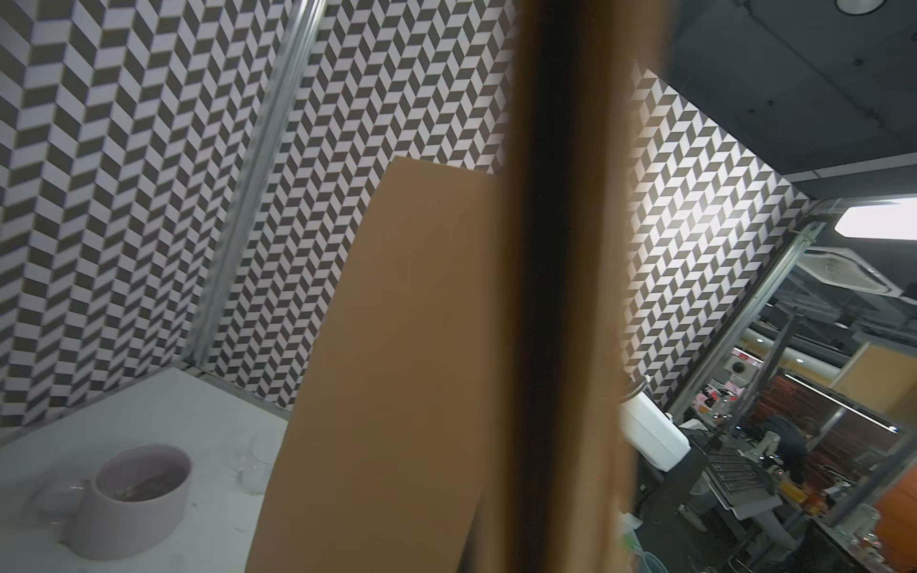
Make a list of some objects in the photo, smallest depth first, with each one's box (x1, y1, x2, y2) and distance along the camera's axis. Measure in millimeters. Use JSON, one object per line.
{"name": "white cylindrical container", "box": [65, 444, 192, 560], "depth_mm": 430}
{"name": "clear glass cup", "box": [240, 429, 283, 495], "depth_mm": 519}

